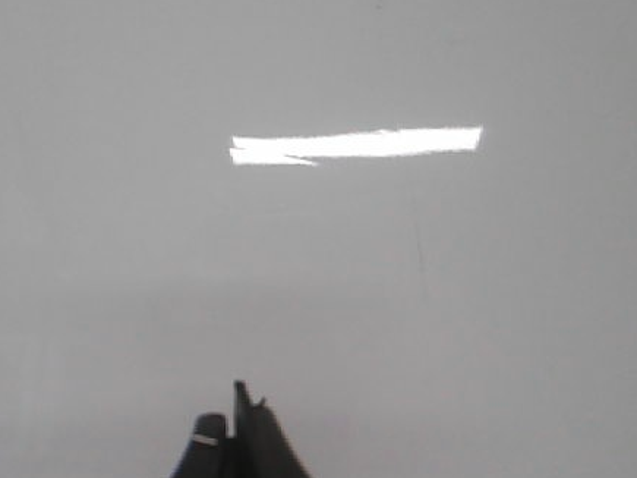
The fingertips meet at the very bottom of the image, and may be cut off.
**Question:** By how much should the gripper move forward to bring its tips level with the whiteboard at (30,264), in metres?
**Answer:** 0.237

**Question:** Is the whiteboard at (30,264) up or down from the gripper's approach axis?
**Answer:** down

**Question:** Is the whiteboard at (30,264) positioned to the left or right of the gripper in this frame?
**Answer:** left

